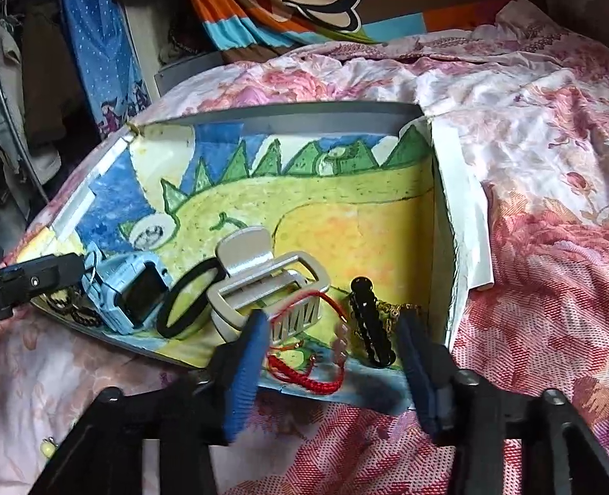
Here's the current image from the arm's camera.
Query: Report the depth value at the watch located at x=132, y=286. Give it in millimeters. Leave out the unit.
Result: 172
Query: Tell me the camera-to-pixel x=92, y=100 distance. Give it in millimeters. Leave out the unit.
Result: 805
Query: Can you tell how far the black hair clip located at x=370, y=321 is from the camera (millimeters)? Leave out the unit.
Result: 154
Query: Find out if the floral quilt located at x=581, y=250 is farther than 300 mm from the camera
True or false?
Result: false
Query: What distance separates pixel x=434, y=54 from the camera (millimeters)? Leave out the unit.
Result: 781
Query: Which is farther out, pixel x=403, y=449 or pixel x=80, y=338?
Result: pixel x=80, y=338
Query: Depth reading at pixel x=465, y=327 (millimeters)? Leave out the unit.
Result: 158
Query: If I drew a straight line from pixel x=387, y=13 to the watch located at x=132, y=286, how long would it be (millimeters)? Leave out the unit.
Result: 1476
